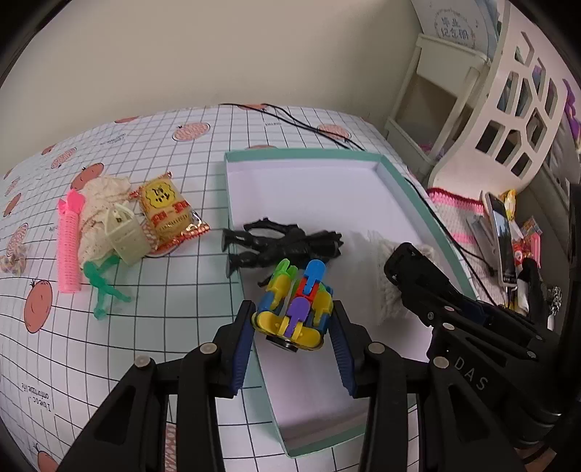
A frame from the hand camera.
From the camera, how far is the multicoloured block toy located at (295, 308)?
approximately 0.094 m

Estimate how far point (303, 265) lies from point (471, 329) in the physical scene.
approximately 0.129 m

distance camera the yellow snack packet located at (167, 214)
approximately 0.182 m

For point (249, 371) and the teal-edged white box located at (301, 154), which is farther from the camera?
the teal-edged white box located at (301, 154)

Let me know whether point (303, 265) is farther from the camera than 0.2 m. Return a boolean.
false

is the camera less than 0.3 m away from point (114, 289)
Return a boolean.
true

